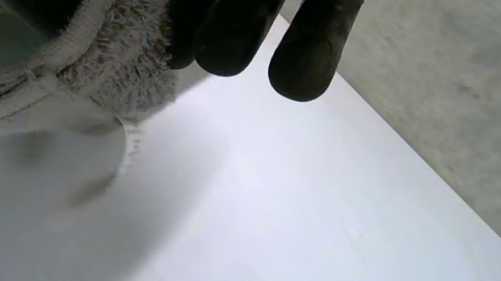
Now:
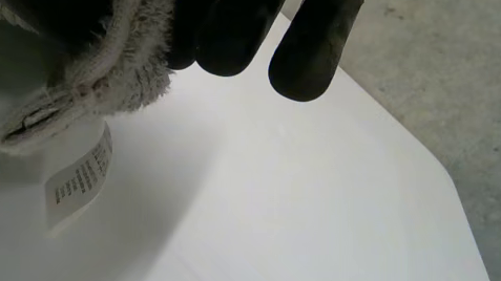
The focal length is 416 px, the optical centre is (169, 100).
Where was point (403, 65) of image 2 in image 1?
[476, 146]
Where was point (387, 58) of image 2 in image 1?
[457, 136]
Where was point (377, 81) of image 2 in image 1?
[445, 159]
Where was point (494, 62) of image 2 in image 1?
out of view
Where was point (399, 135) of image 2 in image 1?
[470, 223]
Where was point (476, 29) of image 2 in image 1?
out of view
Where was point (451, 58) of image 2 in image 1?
out of view
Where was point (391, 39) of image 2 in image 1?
[463, 117]
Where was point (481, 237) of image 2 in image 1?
out of view
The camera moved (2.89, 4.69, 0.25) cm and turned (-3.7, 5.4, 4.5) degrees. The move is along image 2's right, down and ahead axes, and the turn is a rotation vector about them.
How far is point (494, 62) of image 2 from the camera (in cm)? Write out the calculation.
Match in image 1: out of view, so can't triangulate
Estimated depth ~ 56.4 cm
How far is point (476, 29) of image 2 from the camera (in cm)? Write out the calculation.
Match in image 1: out of view, so can't triangulate
Estimated depth ~ 56.0 cm
